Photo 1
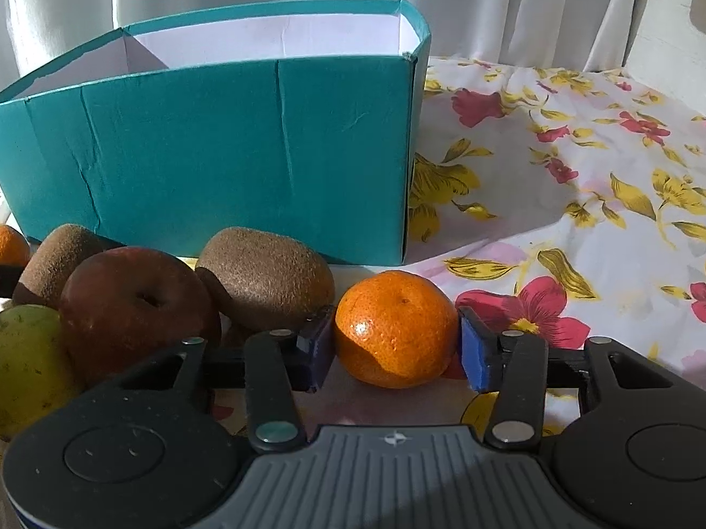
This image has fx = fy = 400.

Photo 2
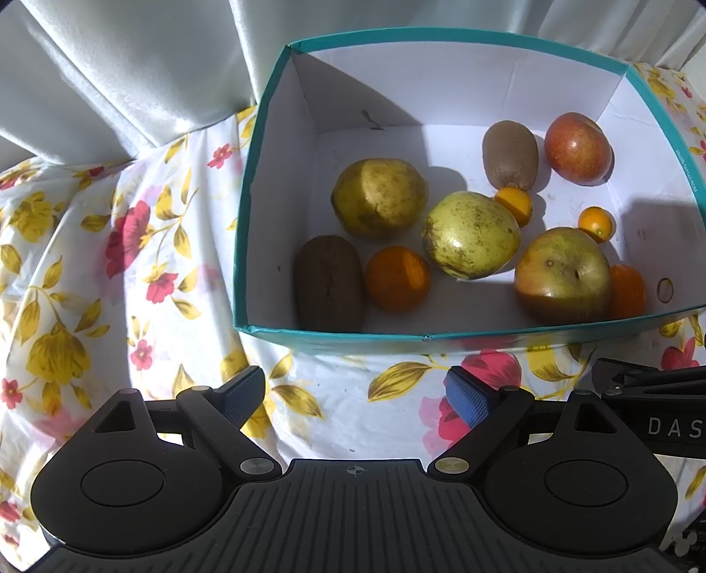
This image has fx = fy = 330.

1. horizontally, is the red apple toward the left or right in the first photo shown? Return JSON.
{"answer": "left"}
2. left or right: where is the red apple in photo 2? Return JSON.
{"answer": "right"}
